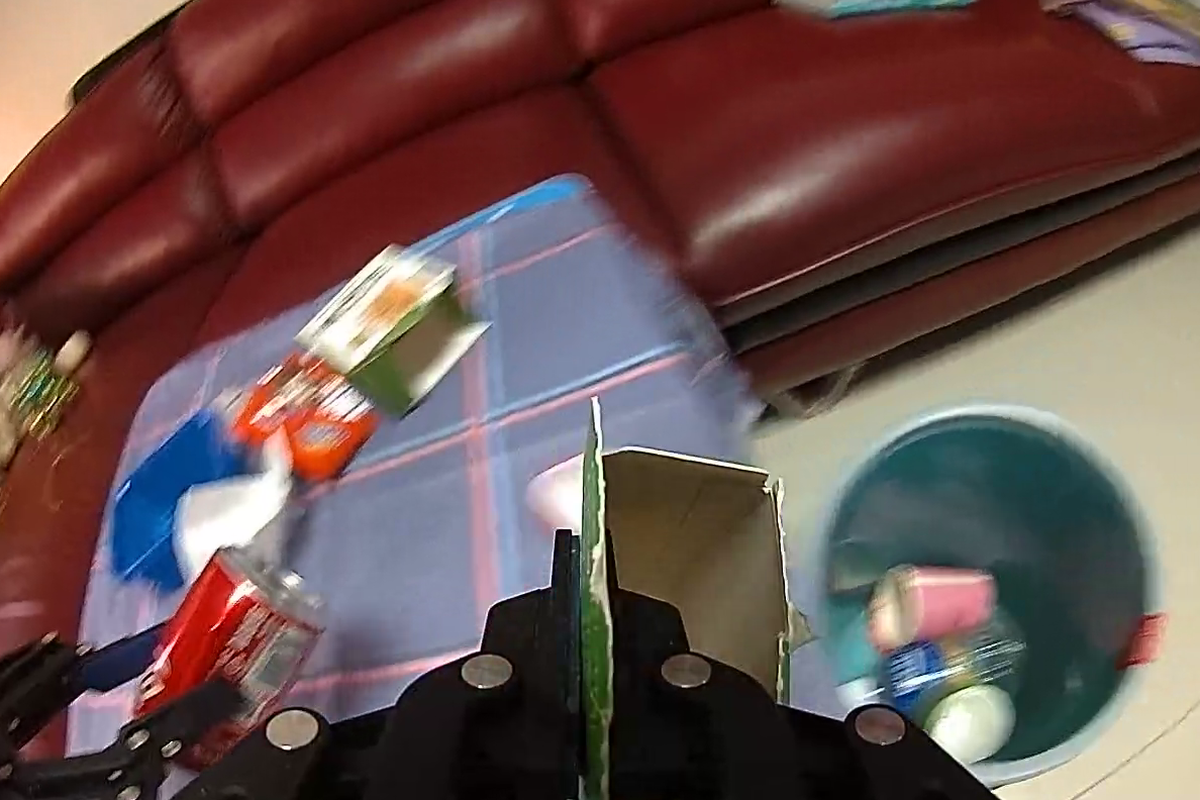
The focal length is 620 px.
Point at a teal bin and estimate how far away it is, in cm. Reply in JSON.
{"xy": [1006, 493], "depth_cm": 35.9}
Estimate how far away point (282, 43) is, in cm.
90.6
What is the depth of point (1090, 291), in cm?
79.3
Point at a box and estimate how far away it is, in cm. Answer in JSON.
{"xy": [395, 329], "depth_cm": 40.1}
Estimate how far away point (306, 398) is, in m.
0.43
